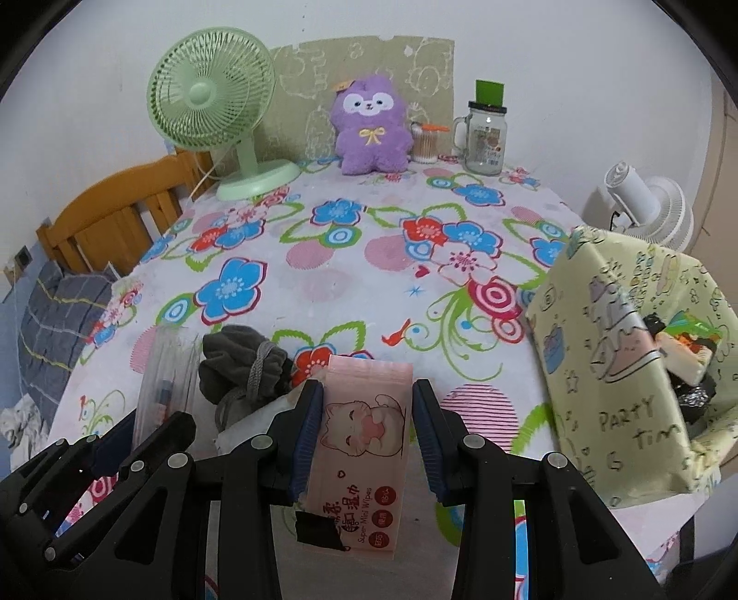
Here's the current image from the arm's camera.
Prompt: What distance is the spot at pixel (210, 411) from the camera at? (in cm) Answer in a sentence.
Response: I'd estimate 17.7cm.

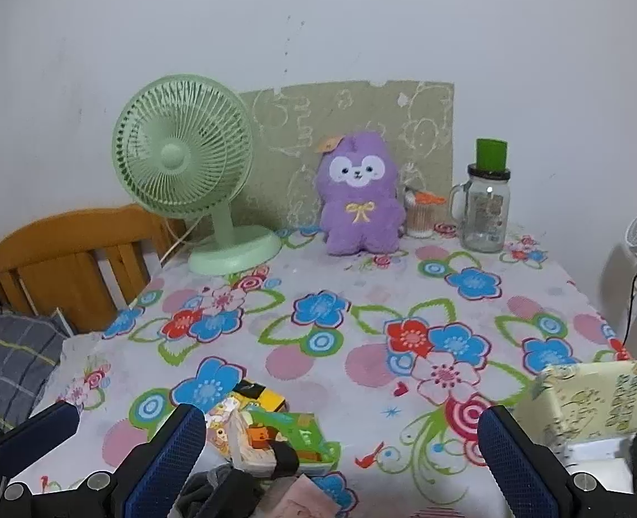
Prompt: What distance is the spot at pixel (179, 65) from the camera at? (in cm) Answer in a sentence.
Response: I'd estimate 56.9cm.

